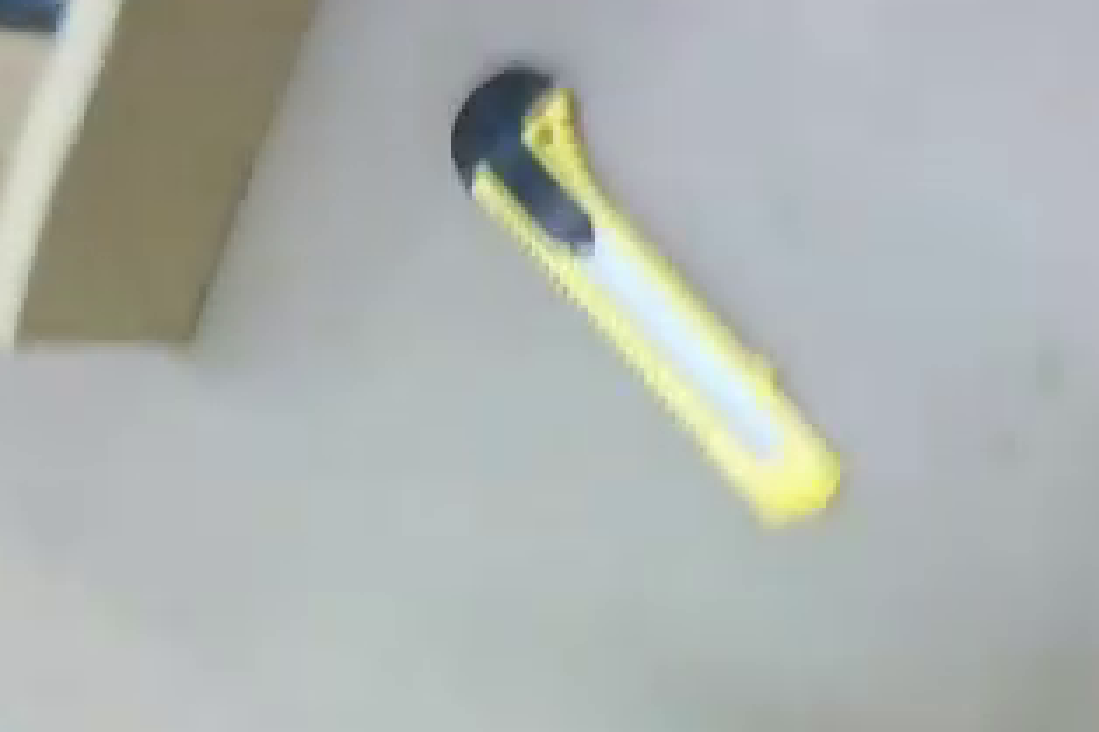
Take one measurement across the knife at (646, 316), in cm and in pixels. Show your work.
Physical size ≈ 14.5 cm
Opposite edges: (478, 84), (795, 520)
Size in the image = √((795 - 478)² + (520 - 84)²) = 539 px
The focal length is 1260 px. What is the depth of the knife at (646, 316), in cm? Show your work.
Depth = focal length · physical size / size in the image = 1260 · 14.5 / 539 = 33.9 cm
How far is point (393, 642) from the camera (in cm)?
37.8
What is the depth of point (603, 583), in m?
0.347
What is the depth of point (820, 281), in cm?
31.1
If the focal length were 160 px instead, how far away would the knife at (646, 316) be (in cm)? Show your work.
Depth = focal length · physical size / size in the image = 160 · 14.5 / 539 = 4.3 cm
